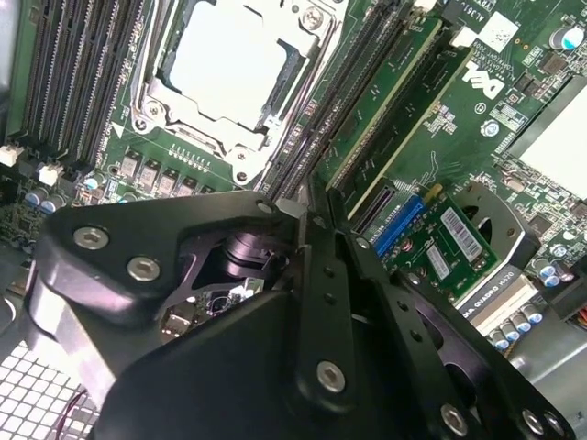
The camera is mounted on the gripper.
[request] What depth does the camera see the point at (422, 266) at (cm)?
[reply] Estimated at 16.2 cm.
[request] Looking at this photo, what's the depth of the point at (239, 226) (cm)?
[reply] About 10.7 cm.
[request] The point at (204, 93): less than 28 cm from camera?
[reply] yes
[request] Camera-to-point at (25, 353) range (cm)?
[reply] About 18.3 cm.
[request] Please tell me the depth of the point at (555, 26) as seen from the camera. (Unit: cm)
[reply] It's about 15.1 cm away.
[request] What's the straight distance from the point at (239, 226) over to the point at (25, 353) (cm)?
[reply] About 15.7 cm apart.
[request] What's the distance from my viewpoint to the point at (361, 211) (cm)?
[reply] Approximately 19.0 cm.
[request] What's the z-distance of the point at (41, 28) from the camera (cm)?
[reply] Approximately 15.9 cm.
